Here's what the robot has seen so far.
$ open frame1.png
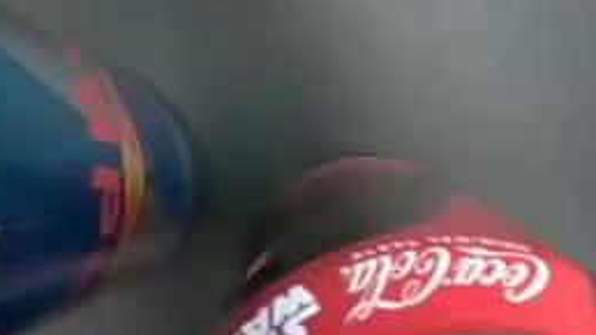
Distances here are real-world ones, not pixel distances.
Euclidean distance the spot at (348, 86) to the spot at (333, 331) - 0.116 meters
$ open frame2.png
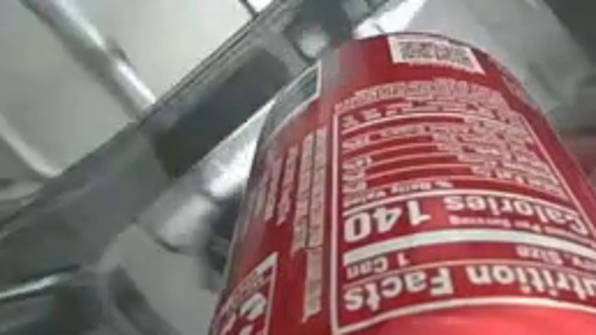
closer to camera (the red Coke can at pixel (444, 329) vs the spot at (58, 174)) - the red Coke can at pixel (444, 329)
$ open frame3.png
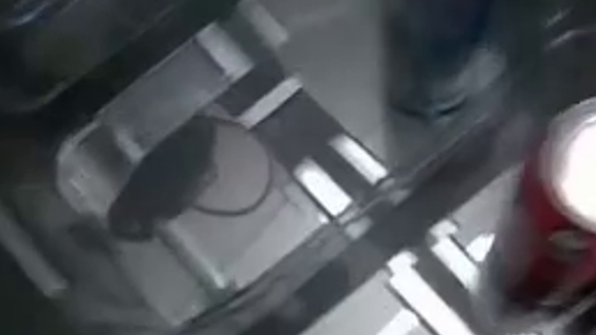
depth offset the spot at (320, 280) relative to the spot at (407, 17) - 0.063 meters
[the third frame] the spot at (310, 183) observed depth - 0.411 meters
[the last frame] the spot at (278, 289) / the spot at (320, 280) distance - 0.022 meters
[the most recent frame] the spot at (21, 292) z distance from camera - 0.410 meters
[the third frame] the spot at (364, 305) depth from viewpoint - 0.384 meters
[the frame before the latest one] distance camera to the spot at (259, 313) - 0.080 meters
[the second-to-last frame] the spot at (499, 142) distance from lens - 0.099 meters
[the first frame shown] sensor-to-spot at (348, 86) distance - 0.188 meters
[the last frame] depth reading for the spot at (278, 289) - 0.392 meters
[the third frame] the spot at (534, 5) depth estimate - 0.431 meters
